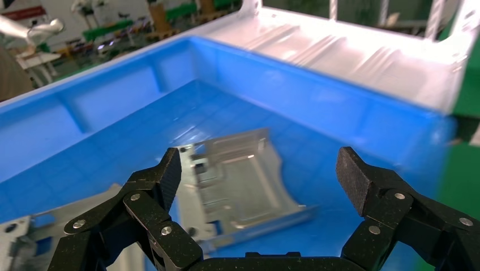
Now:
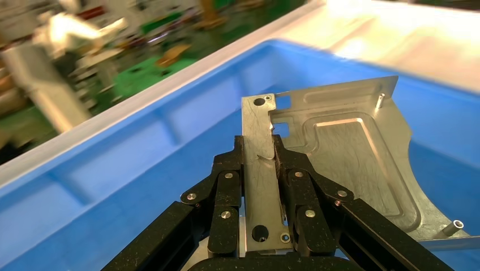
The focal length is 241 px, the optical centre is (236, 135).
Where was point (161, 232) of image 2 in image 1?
on the gripper
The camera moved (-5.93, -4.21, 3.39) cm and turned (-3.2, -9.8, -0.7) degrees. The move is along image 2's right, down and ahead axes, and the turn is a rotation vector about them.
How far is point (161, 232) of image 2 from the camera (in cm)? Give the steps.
Match in image 1: it moves with the camera, so can't triangulate
Depth ≈ 8.7 cm
